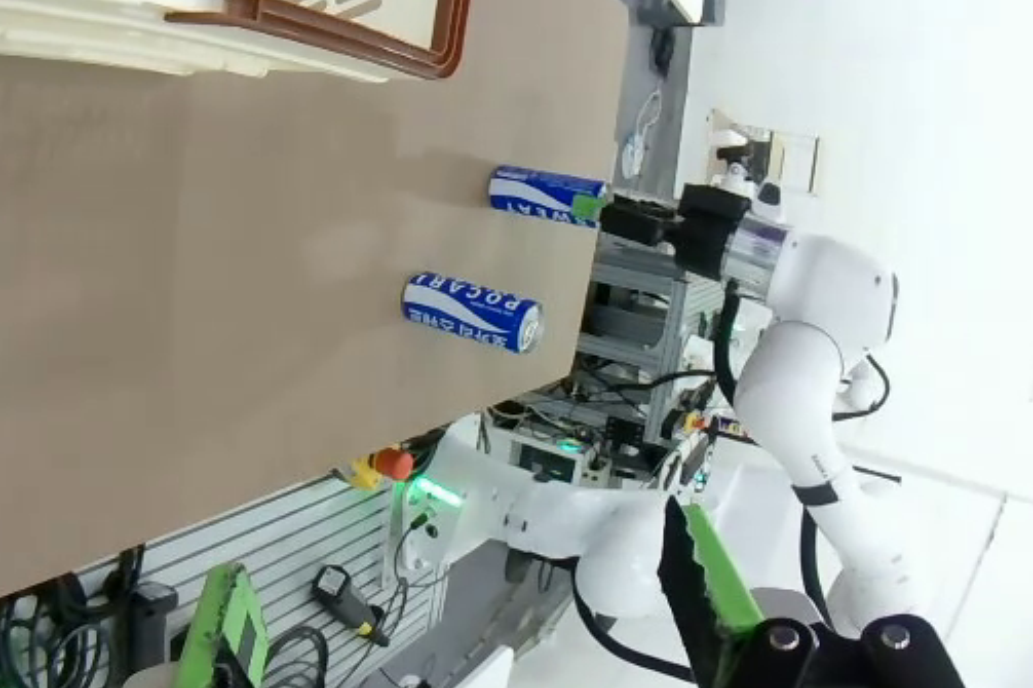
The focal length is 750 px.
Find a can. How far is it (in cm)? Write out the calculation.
Position in the image: (487, 315)
Edges: (403, 291), (543, 332)
Size in the image = sqrt((543 - 403)**2 + (332 - 291)**2) = 146 px
Real size ~ 14.1 cm
Depth = focal length * real size / size in the image = 750 * 14.1 / 146 = 72.4 cm
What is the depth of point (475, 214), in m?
0.804
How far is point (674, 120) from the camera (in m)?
4.288
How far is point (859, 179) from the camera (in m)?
3.765
